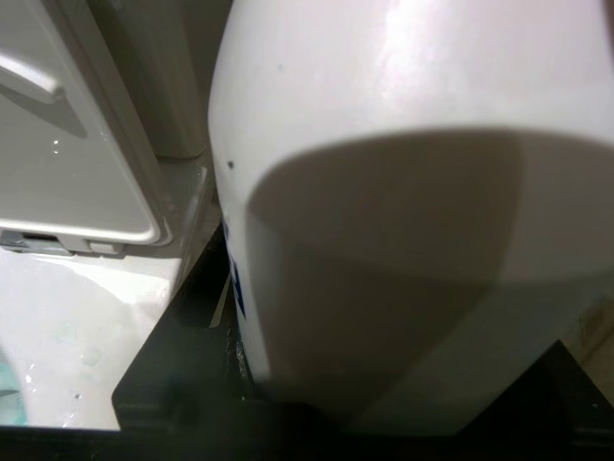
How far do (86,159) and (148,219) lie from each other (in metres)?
0.062

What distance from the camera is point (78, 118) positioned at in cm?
21.7

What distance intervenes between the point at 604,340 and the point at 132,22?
925 millimetres

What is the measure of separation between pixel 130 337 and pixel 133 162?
0.150 metres

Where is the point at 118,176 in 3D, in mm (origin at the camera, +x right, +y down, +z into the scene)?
(-117, -34, 255)

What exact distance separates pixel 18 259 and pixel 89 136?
0.584ft

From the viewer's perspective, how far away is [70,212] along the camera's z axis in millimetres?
292

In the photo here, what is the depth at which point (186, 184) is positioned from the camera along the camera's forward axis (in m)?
0.353

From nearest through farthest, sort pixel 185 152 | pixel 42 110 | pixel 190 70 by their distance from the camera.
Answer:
pixel 42 110 < pixel 190 70 < pixel 185 152

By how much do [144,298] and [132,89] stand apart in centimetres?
17.0

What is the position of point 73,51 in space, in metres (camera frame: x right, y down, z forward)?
(-0.105, -0.081, 0.184)

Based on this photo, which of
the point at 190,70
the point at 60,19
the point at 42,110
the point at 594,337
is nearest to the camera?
the point at 60,19

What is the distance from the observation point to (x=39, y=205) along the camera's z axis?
28.7 centimetres

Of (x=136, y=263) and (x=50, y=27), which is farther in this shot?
(x=136, y=263)

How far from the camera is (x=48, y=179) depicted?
0.261 meters

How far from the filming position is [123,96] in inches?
8.81

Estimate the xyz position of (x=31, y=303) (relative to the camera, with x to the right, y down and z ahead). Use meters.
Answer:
(-0.220, 0.058, 0.325)

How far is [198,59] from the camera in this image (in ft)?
0.887

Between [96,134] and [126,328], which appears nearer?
[96,134]

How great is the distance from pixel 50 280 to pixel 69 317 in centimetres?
3.6

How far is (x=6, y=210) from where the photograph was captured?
11.65 inches

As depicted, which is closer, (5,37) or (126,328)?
(5,37)

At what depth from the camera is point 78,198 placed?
0.907 ft
